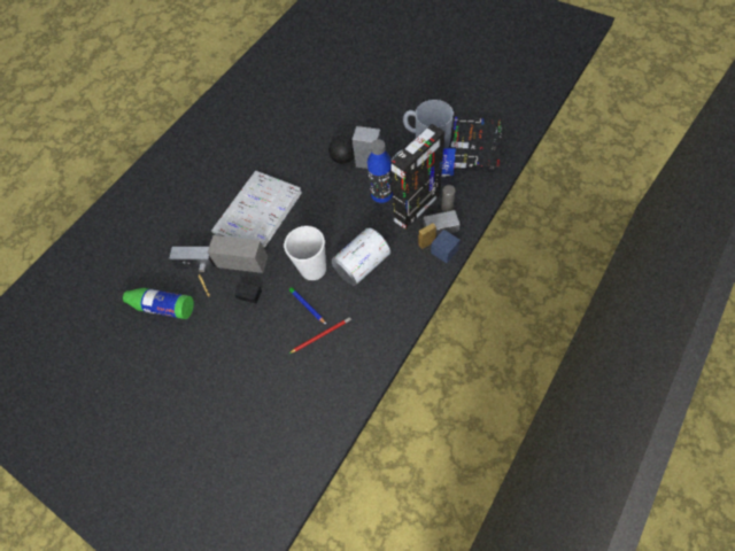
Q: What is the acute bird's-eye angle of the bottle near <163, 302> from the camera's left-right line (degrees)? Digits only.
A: 12
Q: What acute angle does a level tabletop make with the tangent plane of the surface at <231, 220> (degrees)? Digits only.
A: 0
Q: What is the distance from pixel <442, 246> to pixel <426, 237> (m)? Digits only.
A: 0.041
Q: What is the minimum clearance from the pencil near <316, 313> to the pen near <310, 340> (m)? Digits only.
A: 0.013
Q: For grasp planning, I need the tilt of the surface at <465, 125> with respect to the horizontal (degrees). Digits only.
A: 0
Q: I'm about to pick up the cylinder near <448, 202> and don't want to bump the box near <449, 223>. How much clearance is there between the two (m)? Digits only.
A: 0.014
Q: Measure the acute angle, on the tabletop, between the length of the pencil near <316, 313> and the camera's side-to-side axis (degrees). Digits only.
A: 46
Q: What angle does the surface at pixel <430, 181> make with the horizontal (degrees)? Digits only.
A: 90
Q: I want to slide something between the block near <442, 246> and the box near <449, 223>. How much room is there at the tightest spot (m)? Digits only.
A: 0.012
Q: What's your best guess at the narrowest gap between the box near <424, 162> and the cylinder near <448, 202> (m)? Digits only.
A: 0.023
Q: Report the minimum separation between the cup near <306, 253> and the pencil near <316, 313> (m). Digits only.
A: 0.034
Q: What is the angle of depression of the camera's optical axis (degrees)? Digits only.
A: 62
